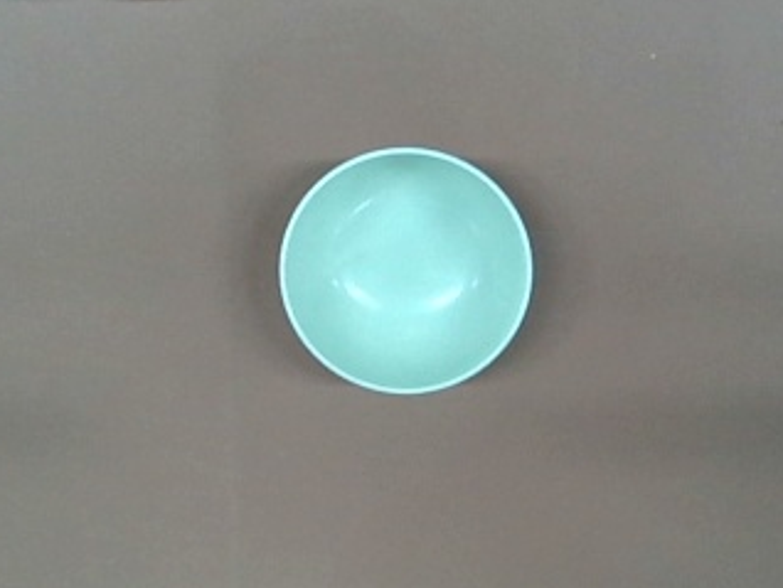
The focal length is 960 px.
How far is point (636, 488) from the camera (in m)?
0.609
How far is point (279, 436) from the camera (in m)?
0.601
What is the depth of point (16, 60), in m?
0.534
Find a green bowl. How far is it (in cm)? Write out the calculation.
Pixel: (405, 252)
Edges: (281, 270), (530, 270)
Size in the image = 530 - 281 = 249 px
Actual size: about 13.6 cm
Distance = focal length * actual size / size in the image = 960 * 13.6 / 249 = 52.4 cm
